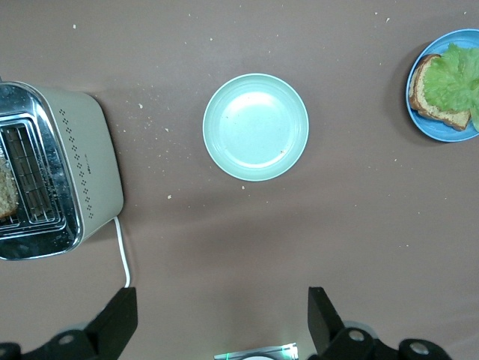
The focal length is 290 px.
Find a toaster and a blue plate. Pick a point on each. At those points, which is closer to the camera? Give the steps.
Toaster: pixel (57, 151), depth: about 39.0 cm
Blue plate: pixel (255, 121), depth: about 55.6 cm
Comparison: 39.0 < 55.6
Closer to the camera: toaster
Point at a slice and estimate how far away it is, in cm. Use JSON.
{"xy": [456, 119], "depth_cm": 53.7}
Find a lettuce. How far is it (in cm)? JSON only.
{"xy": [451, 78], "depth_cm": 51.3}
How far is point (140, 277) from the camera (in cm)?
62.6
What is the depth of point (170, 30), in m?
0.523
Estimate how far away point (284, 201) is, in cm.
59.5
